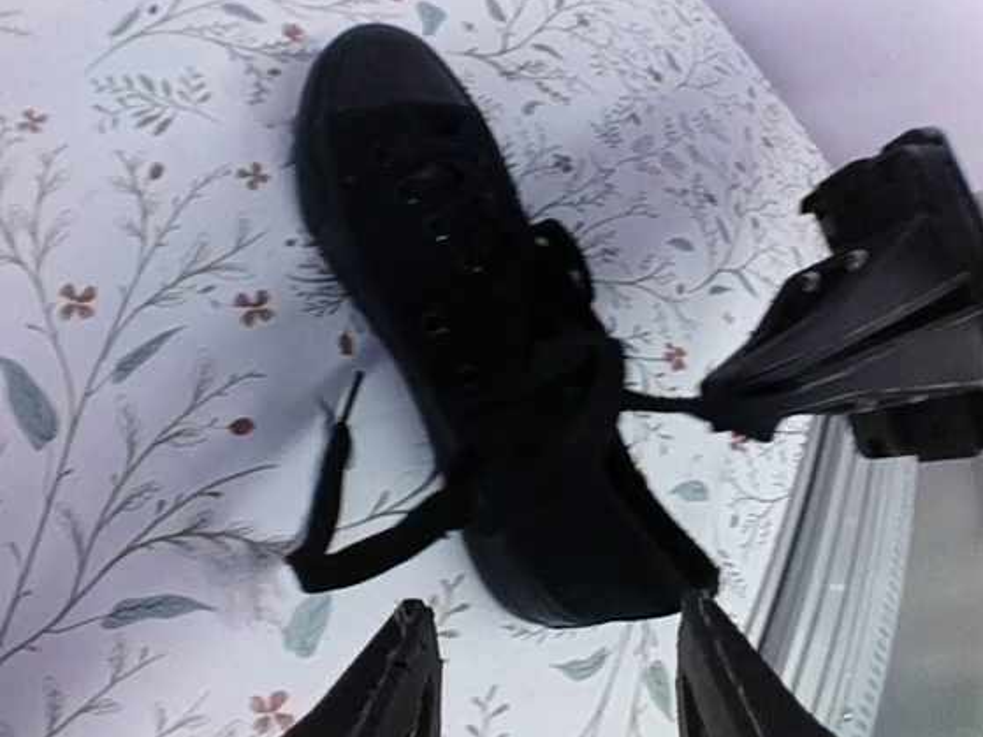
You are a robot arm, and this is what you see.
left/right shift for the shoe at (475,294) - Left 2.7 centimetres.
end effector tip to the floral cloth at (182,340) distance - 14.9 centimetres.
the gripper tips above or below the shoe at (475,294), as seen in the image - Below.
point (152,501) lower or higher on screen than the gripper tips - Higher.
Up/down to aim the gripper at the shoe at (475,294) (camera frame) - Up.
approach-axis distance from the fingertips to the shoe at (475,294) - 11.3 centimetres.
